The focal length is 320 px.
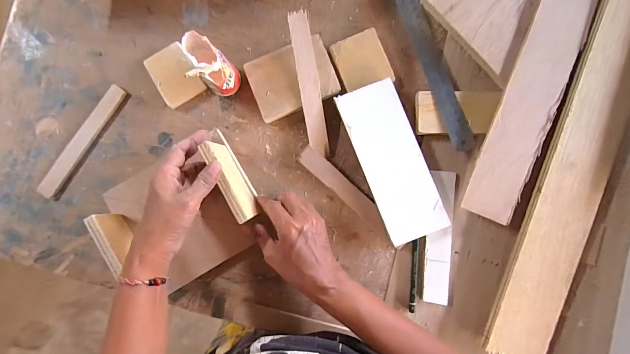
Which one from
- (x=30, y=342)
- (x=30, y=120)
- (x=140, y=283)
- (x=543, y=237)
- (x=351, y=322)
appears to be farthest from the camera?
(x=30, y=342)

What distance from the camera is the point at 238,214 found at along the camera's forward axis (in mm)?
336

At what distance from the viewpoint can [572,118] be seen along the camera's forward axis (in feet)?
1.193

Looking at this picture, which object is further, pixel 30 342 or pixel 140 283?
pixel 30 342

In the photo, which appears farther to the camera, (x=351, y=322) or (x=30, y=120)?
(x=30, y=120)

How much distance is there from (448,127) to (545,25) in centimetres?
16.0

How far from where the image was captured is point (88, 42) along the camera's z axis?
41.7 centimetres

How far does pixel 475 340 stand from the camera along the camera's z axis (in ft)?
1.241

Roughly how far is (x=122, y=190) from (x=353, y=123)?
0.974 ft

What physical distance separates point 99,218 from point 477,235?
43.7cm

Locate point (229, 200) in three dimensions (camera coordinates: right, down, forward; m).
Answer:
(-0.090, 0.025, 0.337)

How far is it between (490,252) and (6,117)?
0.637 m

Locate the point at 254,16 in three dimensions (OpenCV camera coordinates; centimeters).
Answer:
(-7.9, -21.0, 41.7)

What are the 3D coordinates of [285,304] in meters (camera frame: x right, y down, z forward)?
(-0.036, 0.158, 0.393)

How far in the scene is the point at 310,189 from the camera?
0.401 meters

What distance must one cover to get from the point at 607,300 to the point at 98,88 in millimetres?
681

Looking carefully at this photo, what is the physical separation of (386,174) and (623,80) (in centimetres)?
29.4

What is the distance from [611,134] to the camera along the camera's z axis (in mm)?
370

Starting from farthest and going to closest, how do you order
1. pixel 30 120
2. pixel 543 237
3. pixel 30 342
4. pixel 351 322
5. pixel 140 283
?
pixel 30 342
pixel 30 120
pixel 543 237
pixel 351 322
pixel 140 283

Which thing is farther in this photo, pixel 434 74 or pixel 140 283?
pixel 434 74

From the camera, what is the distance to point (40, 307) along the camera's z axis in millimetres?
1247

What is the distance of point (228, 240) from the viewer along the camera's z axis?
1.270ft

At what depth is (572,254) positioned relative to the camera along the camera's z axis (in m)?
0.364
